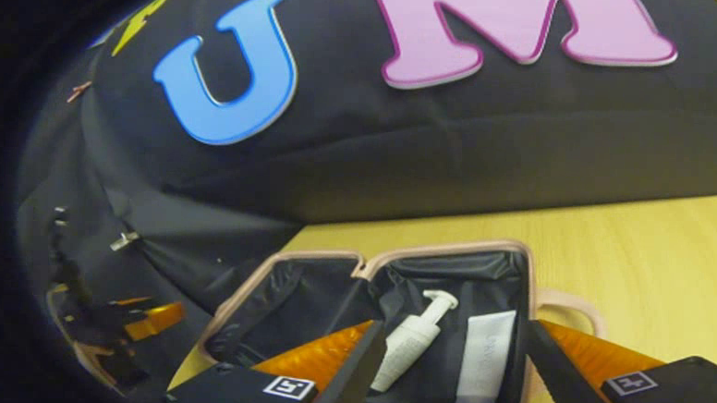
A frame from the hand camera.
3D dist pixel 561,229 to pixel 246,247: 717 millimetres
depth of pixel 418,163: 440 millimetres
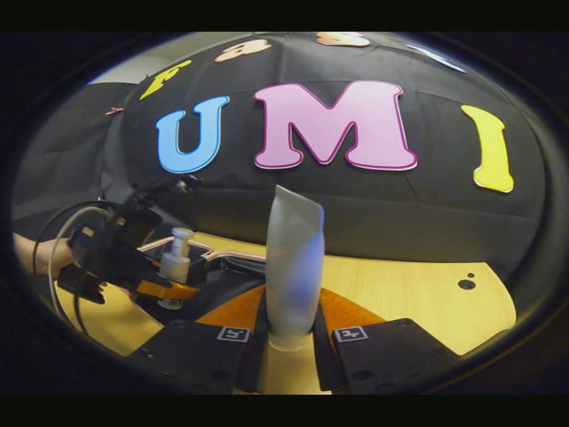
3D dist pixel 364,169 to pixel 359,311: 354 millimetres
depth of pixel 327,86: 345 millimetres
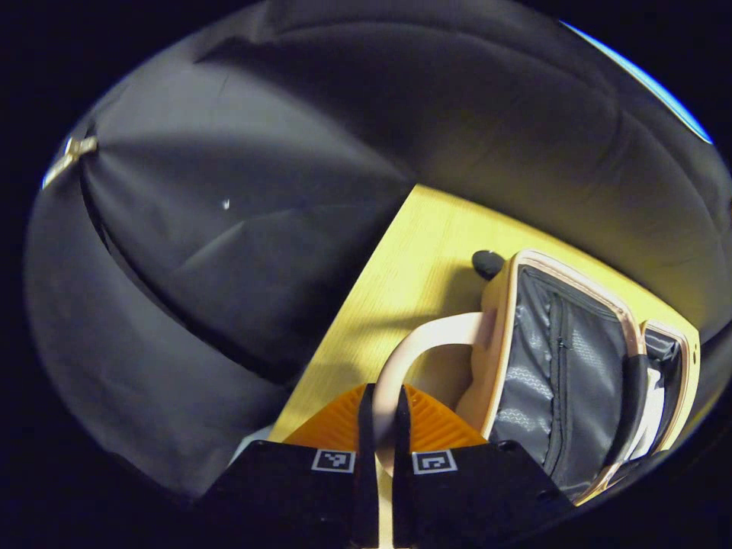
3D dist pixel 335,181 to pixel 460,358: 343 millimetres
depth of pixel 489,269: 300 millimetres
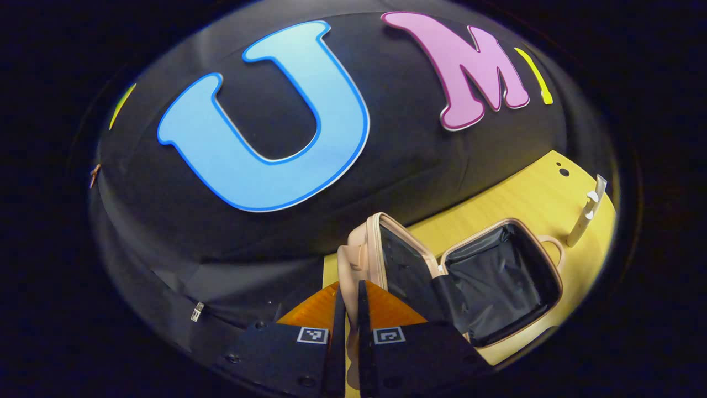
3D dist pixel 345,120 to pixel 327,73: 93 millimetres
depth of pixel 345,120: 251 millimetres
